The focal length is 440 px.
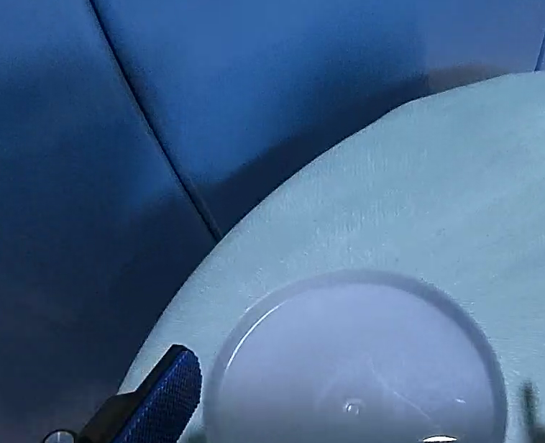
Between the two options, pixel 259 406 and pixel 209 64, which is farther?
pixel 209 64

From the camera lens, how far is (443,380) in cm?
8.9

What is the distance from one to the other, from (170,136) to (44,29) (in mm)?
88

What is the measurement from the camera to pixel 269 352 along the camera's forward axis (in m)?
0.105

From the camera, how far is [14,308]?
0.714 feet

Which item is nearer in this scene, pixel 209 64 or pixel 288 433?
pixel 288 433

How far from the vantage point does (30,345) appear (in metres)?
0.240

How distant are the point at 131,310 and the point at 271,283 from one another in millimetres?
149

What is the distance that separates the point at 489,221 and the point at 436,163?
0.038 metres

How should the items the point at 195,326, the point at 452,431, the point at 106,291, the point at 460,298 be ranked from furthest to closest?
1. the point at 106,291
2. the point at 195,326
3. the point at 460,298
4. the point at 452,431

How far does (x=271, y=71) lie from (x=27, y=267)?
165mm

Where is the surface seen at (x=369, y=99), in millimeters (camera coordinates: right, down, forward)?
(63, -82, 283)

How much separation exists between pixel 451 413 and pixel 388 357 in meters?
0.020

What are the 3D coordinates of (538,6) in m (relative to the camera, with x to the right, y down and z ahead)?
(0.226, -0.199, 0.309)

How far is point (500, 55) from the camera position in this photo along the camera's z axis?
0.333m

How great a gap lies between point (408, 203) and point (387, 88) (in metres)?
0.136

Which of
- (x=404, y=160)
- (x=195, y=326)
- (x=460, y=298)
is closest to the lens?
(x=460, y=298)

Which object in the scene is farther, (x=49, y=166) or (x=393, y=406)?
(x=49, y=166)

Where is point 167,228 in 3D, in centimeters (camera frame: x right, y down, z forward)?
(-6.2, 0.4, 25.7)

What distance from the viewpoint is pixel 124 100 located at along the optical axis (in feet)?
0.617

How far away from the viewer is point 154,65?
0.607 feet

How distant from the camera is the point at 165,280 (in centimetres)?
28.3

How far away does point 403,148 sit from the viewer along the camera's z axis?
0.639 feet
